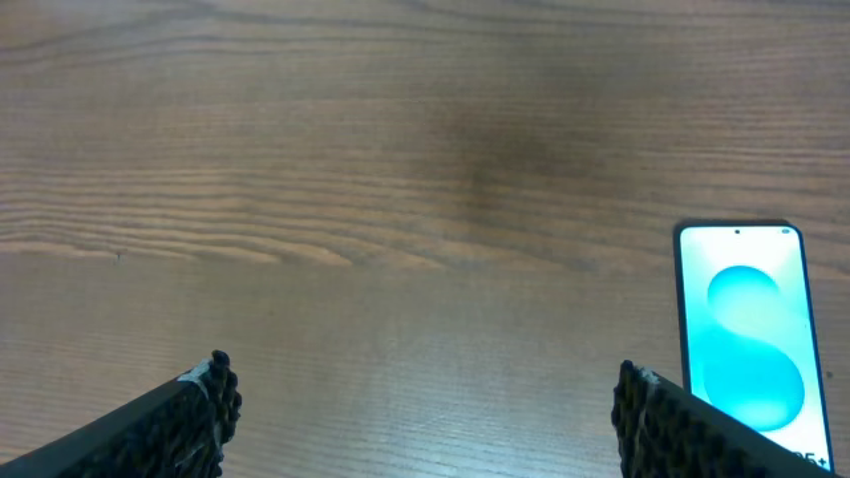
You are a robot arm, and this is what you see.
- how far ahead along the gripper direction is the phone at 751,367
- Looks like 5.3 inches.
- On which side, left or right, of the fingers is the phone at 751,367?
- right
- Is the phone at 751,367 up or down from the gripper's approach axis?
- It's down.
